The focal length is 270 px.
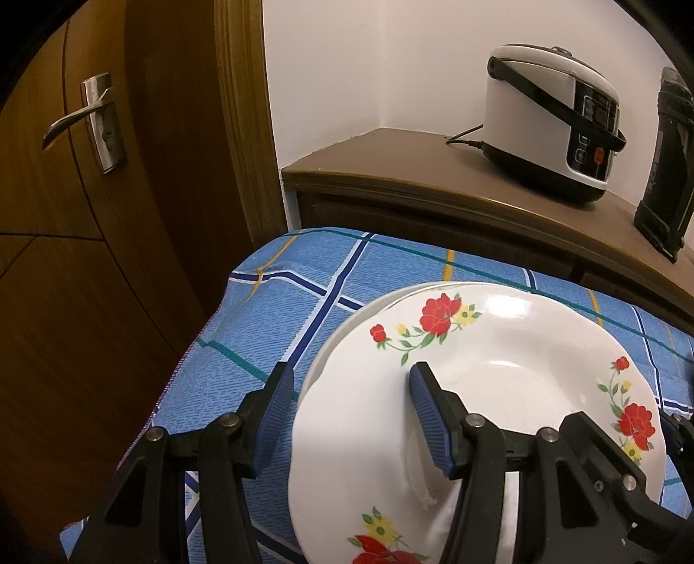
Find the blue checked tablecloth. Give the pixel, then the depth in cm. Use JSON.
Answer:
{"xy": [278, 313], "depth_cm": 18.3}

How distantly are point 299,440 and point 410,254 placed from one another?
18.4 centimetres

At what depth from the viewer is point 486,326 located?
5.32 inches

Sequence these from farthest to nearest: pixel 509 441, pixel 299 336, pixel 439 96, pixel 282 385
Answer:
1. pixel 439 96
2. pixel 299 336
3. pixel 282 385
4. pixel 509 441

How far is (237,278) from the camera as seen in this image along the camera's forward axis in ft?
0.791

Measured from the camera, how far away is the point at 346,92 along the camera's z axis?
0.357 m

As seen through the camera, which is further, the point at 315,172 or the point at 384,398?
the point at 315,172

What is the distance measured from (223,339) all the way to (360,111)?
0.488 metres

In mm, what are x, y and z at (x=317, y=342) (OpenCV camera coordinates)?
(-20, 28, 167)

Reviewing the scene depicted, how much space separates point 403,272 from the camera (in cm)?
21.1

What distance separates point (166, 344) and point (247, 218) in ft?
1.019

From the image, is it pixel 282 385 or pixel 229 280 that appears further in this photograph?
pixel 229 280

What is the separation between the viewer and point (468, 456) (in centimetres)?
6.3

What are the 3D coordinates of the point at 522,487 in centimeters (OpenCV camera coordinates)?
(5.4, 5.9, 5.4)

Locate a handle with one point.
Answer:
(73, 118)

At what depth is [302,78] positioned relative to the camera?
0.820 ft

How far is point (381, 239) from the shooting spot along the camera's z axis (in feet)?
0.813

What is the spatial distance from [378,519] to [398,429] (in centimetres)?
4.3

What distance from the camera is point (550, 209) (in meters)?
0.221
